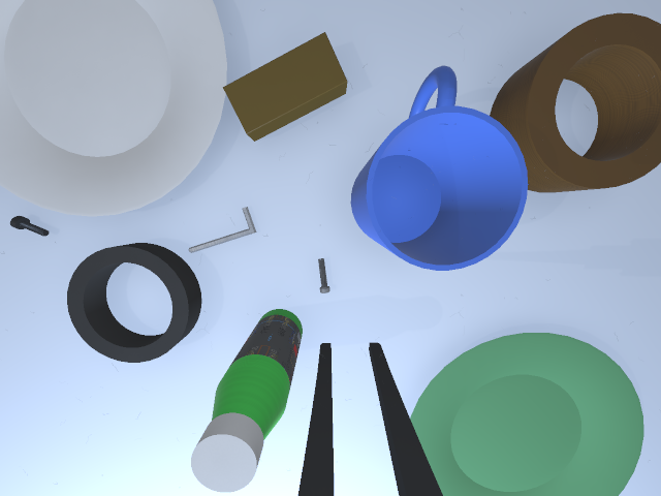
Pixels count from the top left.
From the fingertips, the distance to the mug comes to 17 centimeters.
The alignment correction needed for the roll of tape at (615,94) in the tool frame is 22 centimeters right and 13 centimeters up.
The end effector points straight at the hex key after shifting 10 centimeters left and 2 centimeters up.
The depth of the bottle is 14 centimeters.
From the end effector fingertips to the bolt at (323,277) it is 12 centimeters.
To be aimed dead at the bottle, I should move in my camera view down.
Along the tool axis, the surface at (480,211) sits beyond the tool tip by 7 centimeters.
